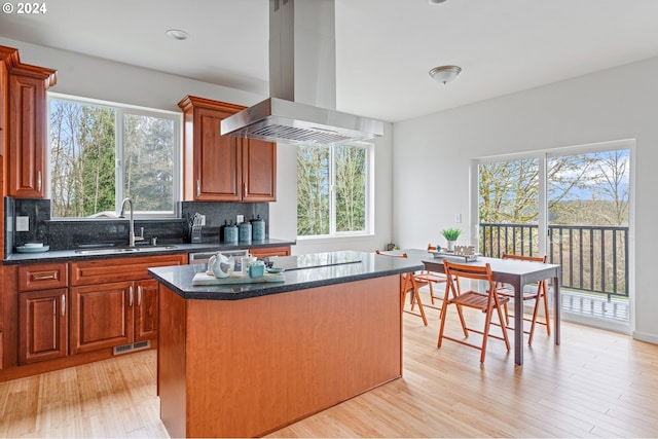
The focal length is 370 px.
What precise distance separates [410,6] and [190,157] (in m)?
2.48

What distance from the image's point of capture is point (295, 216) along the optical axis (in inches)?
191

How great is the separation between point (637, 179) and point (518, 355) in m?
2.15

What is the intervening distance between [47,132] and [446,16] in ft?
11.3

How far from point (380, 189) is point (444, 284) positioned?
177 centimetres

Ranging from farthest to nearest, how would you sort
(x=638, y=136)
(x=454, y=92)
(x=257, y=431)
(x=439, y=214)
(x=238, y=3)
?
(x=439, y=214), (x=454, y=92), (x=638, y=136), (x=238, y=3), (x=257, y=431)

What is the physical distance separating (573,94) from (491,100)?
933 millimetres

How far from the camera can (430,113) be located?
5.50 m

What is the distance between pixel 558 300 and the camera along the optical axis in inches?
137

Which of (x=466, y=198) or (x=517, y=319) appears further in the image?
(x=466, y=198)

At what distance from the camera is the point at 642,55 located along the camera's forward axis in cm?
342

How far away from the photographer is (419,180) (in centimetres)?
573

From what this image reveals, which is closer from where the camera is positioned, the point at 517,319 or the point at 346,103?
the point at 517,319

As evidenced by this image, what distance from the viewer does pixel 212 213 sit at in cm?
418

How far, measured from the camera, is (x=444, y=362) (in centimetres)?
310

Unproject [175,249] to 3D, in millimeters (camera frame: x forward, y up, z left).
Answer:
(3395, -271, 1399)

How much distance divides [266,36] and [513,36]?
202 cm

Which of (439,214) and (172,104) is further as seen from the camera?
(439,214)

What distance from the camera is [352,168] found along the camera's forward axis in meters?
5.85

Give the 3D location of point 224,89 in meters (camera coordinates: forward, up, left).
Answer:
(4.28, 1.49, 1.20)

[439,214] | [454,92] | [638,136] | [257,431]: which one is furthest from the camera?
[439,214]

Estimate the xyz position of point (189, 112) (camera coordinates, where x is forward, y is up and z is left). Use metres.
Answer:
(3.82, 1.09, 1.43)

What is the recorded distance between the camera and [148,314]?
328 cm
